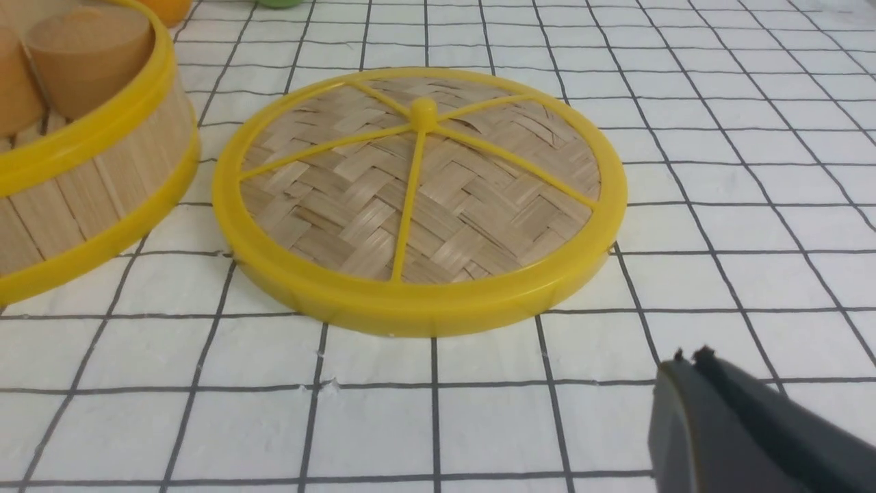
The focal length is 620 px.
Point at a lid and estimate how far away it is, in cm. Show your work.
Location: (421, 172)
Opposite edges: (216, 178), (624, 188)
Size in the image = sqrt((624 - 216)^2 + (188 - 178)^2) = 408 px
Real size: about 21.4 cm
Distance from the camera = focal length * real size / size in the image = 620 * 21.4 / 408 = 32.5 cm
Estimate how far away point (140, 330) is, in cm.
27.2
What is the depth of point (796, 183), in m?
0.361
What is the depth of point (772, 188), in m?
0.357
